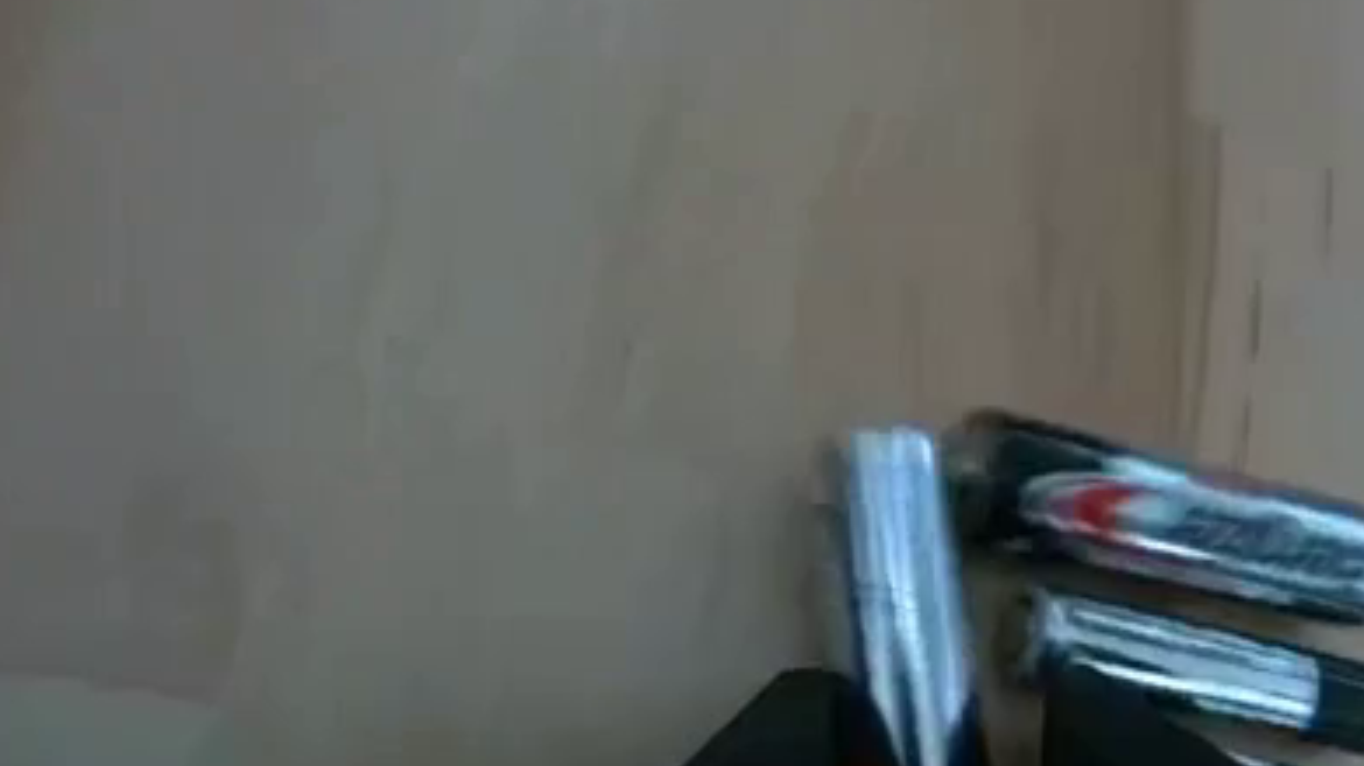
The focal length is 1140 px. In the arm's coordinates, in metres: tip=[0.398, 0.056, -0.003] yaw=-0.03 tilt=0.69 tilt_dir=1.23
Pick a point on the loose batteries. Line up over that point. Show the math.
Loose batteries: pixel (1180, 645)
Spot straight below the gripper: (913, 717)
Offset right in the image ≈ 0.028 m
Offset up in the image ≈ 0.008 m
Image right, in the arm's axes = (cos(yaw), sin(yaw)) = (cos(-0.03), sin(-0.03)) = (1.000, -0.030)
Image up, in the arm's axes = (-sin(yaw), cos(yaw)) = (0.030, 1.000)
Move = offset right · image right + offset up · image up = 0.028 · (1.000, -0.030) + 0.008 · (0.030, 1.000) = (0.028, 0.007) m
Goal = tip + move = (0.398, 0.056) + (0.028, 0.007) = (0.426, 0.063) m
Distance to move = √(0.028² + 0.007²) = 0.029 m
Already lined up (within 0.02 m)? 0.029 ≥ 0.02, so no
